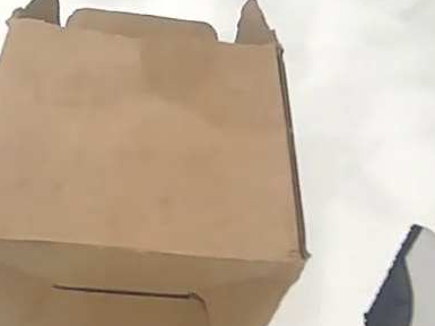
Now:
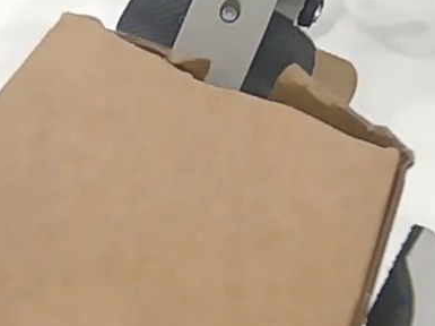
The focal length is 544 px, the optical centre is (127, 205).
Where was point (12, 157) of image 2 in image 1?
[28, 118]
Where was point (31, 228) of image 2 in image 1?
[38, 163]
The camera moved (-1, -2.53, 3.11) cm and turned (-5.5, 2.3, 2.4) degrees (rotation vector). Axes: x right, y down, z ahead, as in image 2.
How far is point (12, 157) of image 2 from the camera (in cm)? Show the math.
Same point in image 1: (28, 118)
Lens distortion: small
Without the rotation = (28, 118) rotated by (5.5, -2.3, -2.4) degrees = (-2, 67)
Shift in y = 67 - 157 = -90 px
Pixels from centre = 67 - 205 = -138 px
Depth = (focal length · move down - pixels from centre · move ahead) / shift = (544 · (-2.53) - (-138) · 3.11) / (-90) = (-1376.32 - (-429.18)) / (-90) = -947.14 / (-90) = 10.5 cm
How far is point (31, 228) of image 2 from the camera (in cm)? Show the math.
Same point in image 1: (38, 163)
Lens distortion: small
Without the rotation = (38, 163) rotated by (5.5, -2.3, -2.4) degrees = (11, 114)
Shift in y = 114 - 228 = -114 px
Pixels from centre = 114 - 205 = -91 px
Depth = (focal length · move down - pixels from centre · move ahead) / shift = (544 · (-2.53) - (-91) · 3.11) / (-114) = (-1376.32 - (-283.01)) / (-114) = -1093.31 / (-114) = 9.6 cm
